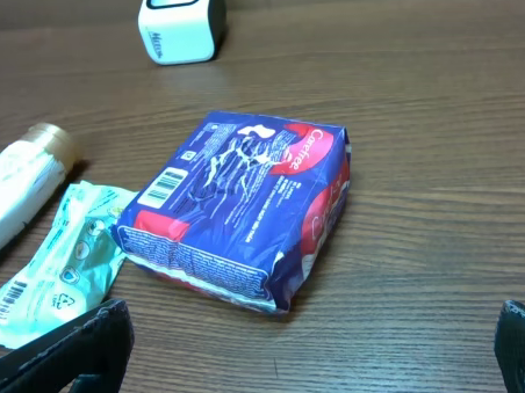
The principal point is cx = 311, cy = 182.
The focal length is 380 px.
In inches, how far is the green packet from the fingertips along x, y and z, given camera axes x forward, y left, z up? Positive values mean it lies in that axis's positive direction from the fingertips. 5.4, 6.1, -1.2
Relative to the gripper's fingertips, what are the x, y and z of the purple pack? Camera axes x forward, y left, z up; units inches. 4.8, 1.9, 0.4
